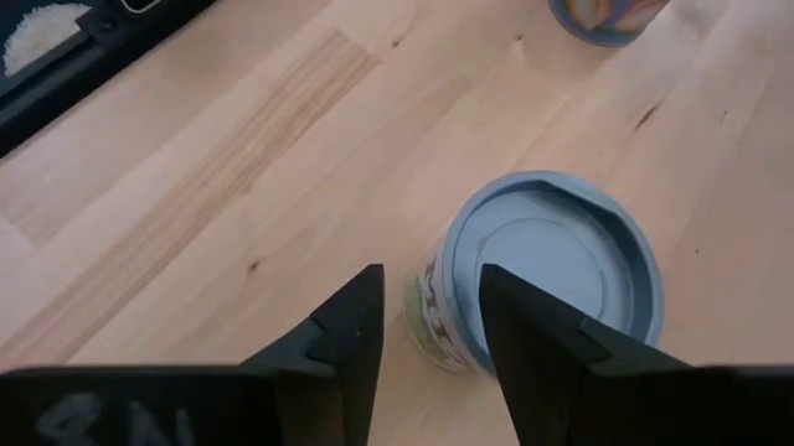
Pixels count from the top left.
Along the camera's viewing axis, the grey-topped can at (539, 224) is 12cm out.
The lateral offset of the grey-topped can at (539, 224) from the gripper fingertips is 3cm to the right.
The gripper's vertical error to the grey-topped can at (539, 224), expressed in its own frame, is 1cm up.
